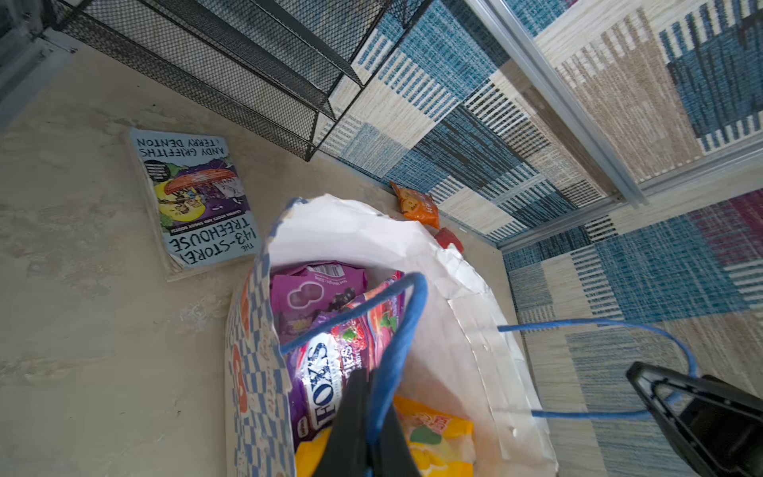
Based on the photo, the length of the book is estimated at 20 cm.
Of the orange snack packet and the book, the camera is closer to the book.
